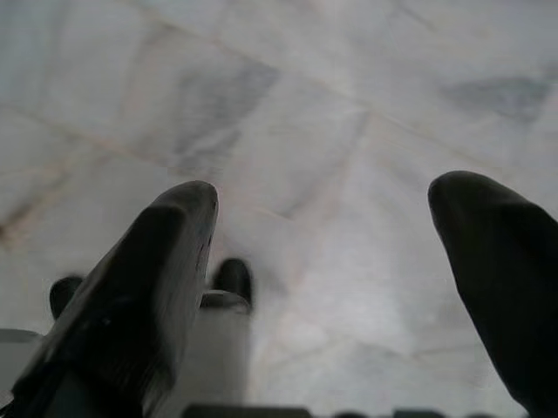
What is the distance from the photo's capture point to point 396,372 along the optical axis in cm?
63.3

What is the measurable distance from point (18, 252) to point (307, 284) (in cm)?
51.4

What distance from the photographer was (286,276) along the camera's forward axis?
0.630 metres

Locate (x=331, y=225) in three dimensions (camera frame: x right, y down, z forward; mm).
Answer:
(93, 34, 633)

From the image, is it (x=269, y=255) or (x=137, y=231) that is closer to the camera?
(x=137, y=231)

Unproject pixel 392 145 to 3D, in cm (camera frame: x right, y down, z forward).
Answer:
(20.6, -11.1, 64.2)

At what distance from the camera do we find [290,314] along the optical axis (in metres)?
0.629

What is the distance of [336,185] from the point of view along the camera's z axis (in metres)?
0.635

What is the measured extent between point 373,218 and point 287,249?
0.543 feet

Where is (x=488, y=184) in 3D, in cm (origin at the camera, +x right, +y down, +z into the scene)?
(5.2, -0.6, 8.7)

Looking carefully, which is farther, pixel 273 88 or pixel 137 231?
pixel 273 88

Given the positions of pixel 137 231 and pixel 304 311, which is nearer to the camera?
pixel 137 231

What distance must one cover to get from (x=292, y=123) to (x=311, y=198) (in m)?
0.141

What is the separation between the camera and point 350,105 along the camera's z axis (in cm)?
64.0

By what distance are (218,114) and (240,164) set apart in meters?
0.098

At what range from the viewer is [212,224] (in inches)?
3.69

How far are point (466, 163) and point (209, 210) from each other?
681mm

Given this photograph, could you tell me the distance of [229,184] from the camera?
63.3 centimetres

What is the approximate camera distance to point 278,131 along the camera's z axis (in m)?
0.634

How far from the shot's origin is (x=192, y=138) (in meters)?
0.633

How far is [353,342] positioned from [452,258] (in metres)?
0.594
